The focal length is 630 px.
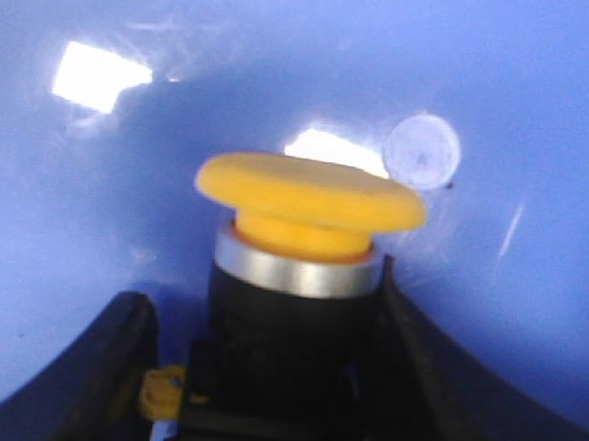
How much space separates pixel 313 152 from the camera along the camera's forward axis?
125 millimetres

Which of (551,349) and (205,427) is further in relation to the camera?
(551,349)

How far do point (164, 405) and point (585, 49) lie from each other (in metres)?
0.106

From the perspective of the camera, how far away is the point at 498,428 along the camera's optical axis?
0.077m

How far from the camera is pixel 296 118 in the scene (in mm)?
124

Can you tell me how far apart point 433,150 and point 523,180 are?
1.9 cm

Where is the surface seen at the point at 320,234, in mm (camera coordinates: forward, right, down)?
(105, 4, 2)

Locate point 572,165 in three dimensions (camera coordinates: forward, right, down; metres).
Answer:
(0.131, 0.056, -0.011)

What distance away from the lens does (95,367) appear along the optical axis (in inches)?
3.57

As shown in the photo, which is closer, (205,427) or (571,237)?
(205,427)

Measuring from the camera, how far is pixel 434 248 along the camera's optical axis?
131mm

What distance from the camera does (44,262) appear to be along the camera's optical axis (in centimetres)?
12.3

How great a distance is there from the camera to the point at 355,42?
0.123m

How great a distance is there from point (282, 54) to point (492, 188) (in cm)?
5.0

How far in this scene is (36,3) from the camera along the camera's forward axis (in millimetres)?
116

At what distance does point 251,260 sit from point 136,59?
0.048m

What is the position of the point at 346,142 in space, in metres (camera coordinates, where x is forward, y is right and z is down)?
(0.126, 0.010, -0.016)

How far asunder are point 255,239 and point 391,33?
0.051 meters

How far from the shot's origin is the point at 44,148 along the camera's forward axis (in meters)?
0.120
